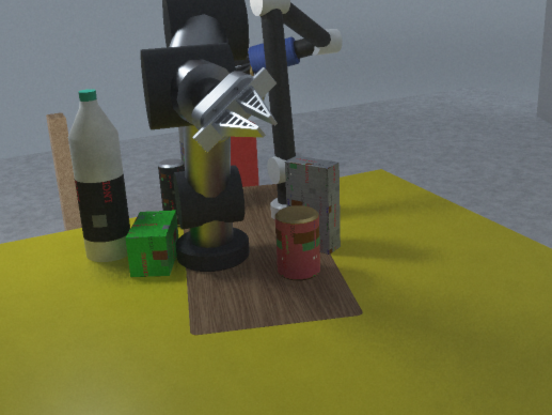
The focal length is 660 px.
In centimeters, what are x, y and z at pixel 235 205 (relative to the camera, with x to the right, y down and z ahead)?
(-7.1, -0.3, 115.1)

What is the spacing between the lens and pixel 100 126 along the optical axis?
1.154 m

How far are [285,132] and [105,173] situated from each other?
0.364 m

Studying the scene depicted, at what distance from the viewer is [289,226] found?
3.559 feet

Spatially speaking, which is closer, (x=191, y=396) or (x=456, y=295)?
(x=191, y=396)

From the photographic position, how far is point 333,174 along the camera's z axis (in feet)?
3.849

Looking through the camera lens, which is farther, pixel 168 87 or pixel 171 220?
pixel 171 220

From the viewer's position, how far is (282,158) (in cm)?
132.9

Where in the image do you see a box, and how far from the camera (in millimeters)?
(317, 194), 1183 millimeters

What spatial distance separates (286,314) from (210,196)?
0.252m

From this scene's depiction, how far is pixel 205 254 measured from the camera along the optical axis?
1.157 m

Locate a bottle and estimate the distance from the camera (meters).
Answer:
(98, 181), 1.172 meters

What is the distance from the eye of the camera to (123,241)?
1.232 m

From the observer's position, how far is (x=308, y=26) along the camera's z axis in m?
1.392

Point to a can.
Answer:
(298, 243)

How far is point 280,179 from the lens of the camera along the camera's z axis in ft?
4.348

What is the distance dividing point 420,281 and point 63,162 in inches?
77.91

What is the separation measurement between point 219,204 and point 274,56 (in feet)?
1.086

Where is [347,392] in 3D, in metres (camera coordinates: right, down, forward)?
(0.089, 0.230, 0.838)

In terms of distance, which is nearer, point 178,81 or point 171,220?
point 178,81
